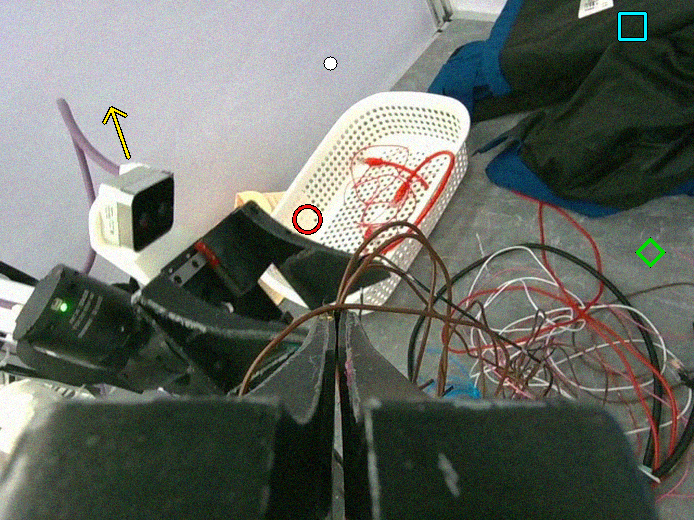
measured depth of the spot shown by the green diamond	18 inches.
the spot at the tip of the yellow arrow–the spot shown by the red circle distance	13 inches.
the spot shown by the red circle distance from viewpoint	28 inches.
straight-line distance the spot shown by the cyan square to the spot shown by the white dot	20 inches.
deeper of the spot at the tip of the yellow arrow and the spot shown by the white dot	The spot shown by the white dot.
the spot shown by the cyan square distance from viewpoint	17 inches.
